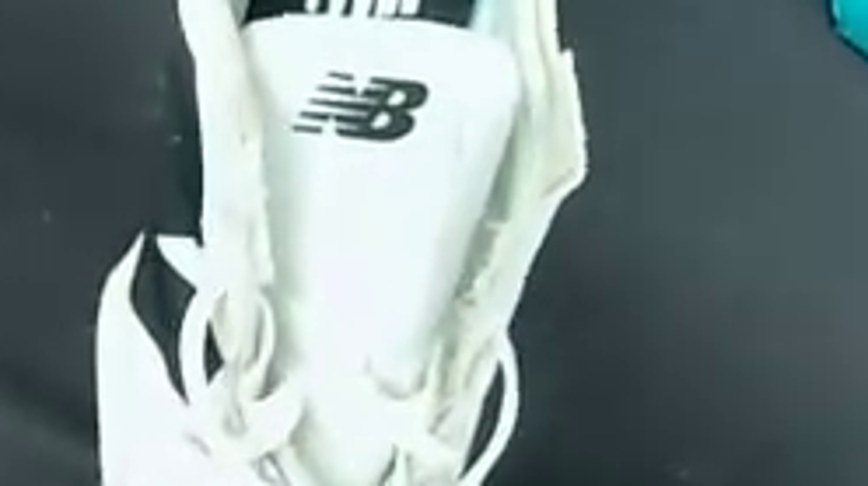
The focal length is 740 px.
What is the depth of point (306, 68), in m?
0.125
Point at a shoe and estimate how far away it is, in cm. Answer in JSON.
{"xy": [306, 344], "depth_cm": 14.0}
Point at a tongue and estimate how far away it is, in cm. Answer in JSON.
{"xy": [390, 117], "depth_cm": 12.6}
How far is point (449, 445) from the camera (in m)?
0.150
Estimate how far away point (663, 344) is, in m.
0.248
